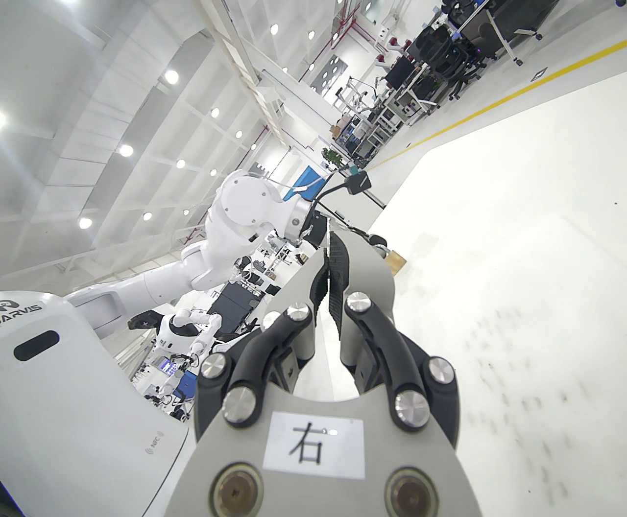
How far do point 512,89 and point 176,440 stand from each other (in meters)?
3.309

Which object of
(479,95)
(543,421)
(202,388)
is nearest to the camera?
(202,388)

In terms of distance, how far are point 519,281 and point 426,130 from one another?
4742 millimetres

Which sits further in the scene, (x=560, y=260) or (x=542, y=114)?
(x=542, y=114)

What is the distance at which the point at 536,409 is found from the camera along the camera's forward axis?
14.9 cm

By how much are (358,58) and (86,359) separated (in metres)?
7.646

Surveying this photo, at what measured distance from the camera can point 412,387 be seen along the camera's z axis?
0.060m

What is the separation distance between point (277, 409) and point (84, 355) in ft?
1.666

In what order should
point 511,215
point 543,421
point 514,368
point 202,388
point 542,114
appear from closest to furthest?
1. point 202,388
2. point 543,421
3. point 514,368
4. point 511,215
5. point 542,114

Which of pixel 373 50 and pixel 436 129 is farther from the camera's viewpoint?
pixel 373 50

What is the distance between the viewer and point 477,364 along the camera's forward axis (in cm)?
20.9

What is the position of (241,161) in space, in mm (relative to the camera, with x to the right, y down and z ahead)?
(-2091, -2342, 6414)

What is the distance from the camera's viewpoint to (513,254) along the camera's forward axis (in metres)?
0.247

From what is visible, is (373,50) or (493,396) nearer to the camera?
(493,396)

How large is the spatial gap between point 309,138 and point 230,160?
2.141m

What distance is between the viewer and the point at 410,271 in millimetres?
406

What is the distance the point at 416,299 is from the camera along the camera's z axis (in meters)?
0.348

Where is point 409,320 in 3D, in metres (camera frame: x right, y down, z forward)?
(0.133, 0.108, 0.333)

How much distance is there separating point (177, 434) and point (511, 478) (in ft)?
1.546

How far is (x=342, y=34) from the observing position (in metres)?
5.789

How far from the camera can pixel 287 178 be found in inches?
252.44

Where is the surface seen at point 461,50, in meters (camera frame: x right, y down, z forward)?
(2.239, -3.026, 3.421)

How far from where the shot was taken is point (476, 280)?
26.8 cm
